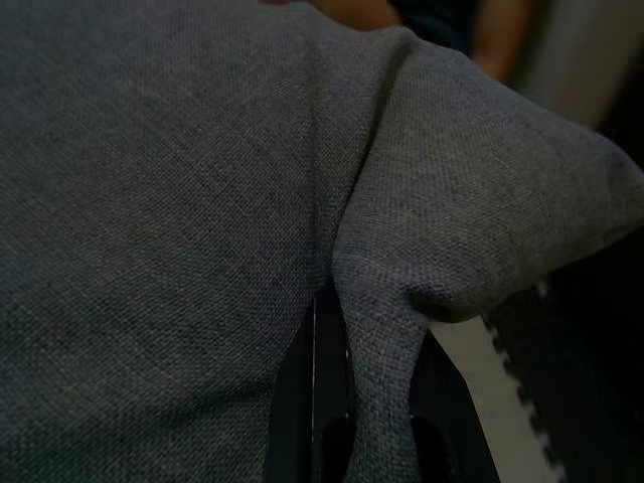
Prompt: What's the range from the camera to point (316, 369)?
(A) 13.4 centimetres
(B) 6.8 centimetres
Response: (B) 6.8 centimetres

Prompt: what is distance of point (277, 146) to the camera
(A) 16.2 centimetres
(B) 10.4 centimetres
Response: (B) 10.4 centimetres

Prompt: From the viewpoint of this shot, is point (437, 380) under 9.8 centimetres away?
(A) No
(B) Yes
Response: (B) Yes

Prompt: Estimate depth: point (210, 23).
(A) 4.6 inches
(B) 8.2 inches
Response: (A) 4.6 inches

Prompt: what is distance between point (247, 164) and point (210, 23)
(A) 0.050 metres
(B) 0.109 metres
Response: (A) 0.050 metres

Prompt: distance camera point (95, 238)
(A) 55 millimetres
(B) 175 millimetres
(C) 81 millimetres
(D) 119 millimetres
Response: (C) 81 millimetres

